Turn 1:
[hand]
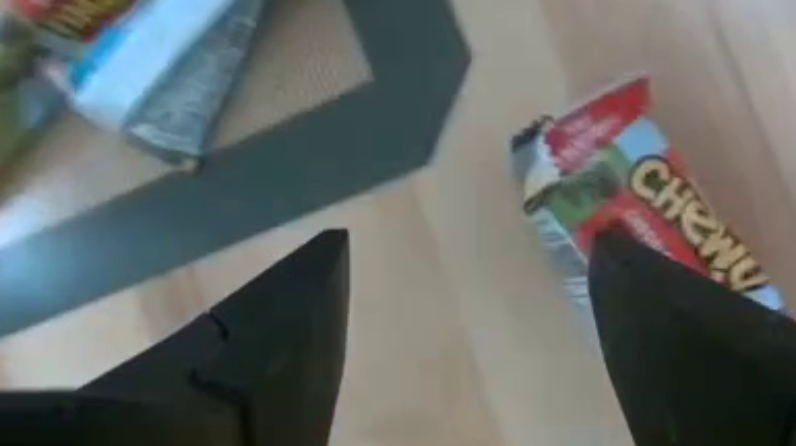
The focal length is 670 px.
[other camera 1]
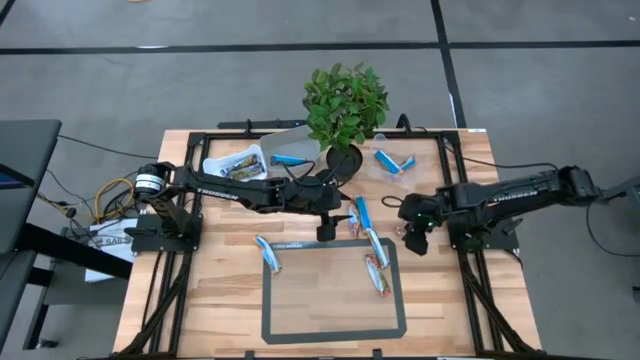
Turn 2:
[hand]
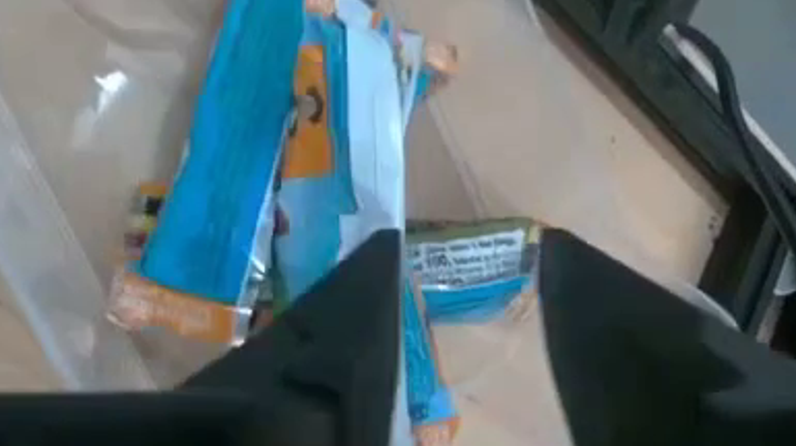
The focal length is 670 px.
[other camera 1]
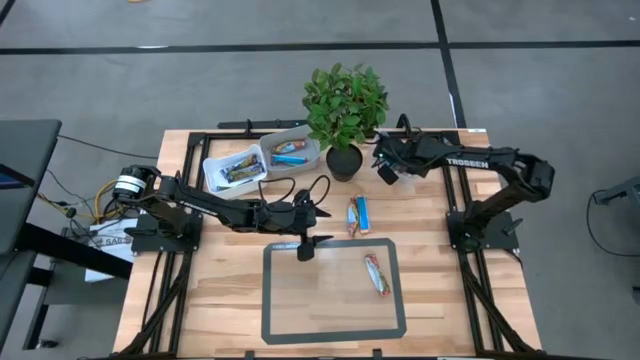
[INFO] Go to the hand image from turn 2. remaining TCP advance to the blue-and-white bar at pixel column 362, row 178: 4 cm
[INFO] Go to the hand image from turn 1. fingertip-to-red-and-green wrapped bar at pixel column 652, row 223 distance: 5 cm
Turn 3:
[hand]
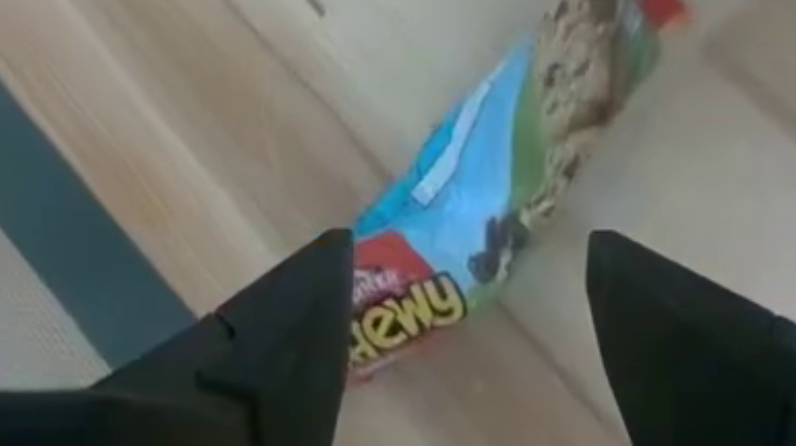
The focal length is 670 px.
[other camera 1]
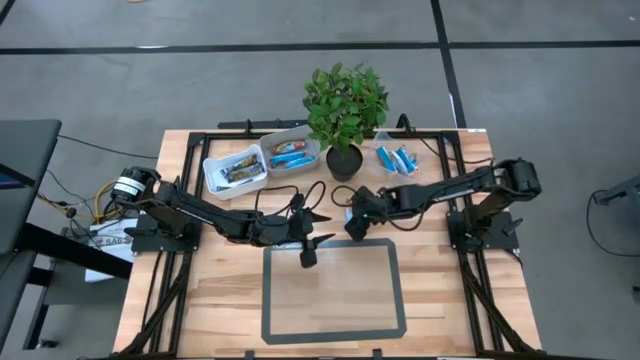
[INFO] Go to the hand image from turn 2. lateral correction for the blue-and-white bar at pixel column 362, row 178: left
